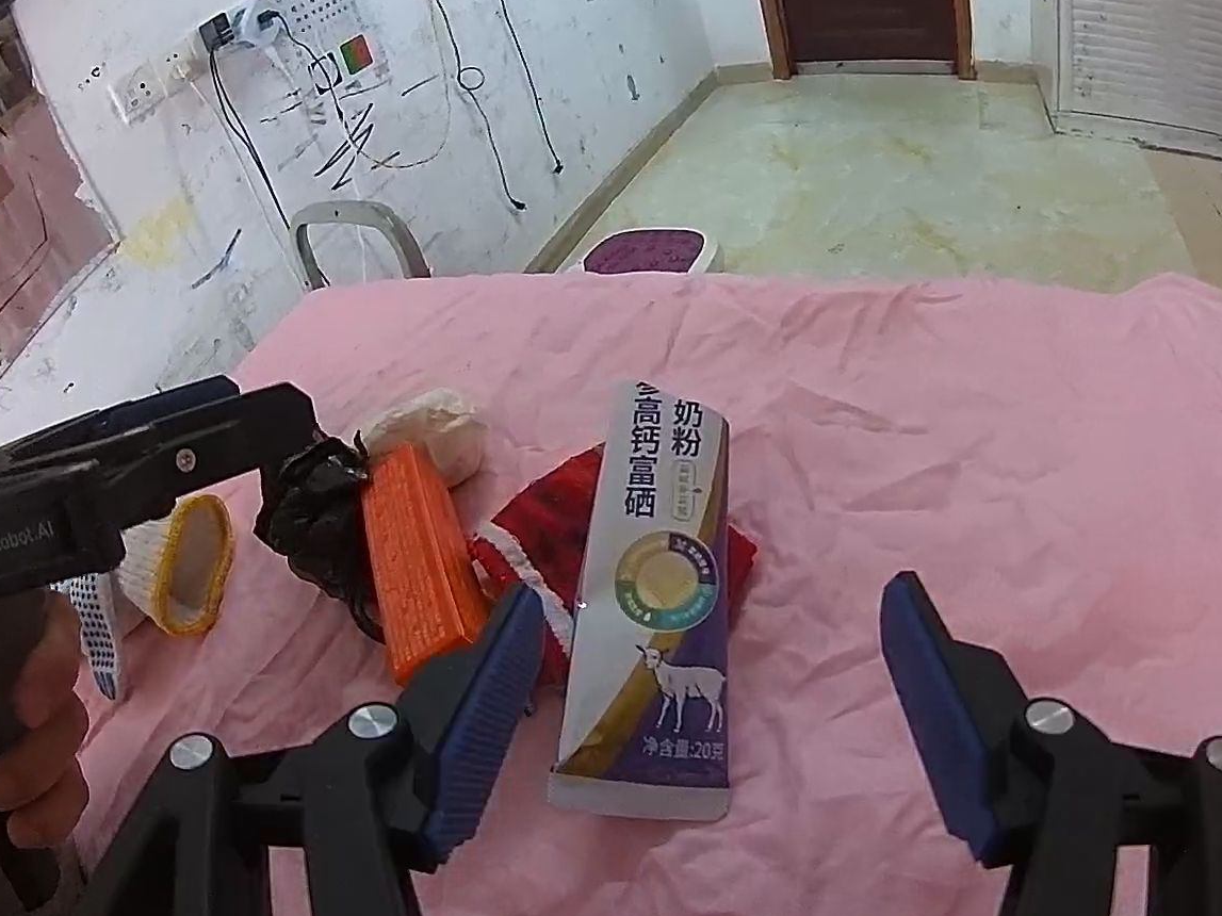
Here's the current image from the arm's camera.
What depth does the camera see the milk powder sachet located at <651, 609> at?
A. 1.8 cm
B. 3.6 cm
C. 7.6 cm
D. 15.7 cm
D. 15.7 cm
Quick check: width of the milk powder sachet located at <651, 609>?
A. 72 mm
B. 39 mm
B. 39 mm
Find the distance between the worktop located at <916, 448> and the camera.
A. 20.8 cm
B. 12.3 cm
A. 20.8 cm
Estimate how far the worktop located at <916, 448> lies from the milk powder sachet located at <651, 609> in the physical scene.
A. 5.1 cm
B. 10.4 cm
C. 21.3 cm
B. 10.4 cm
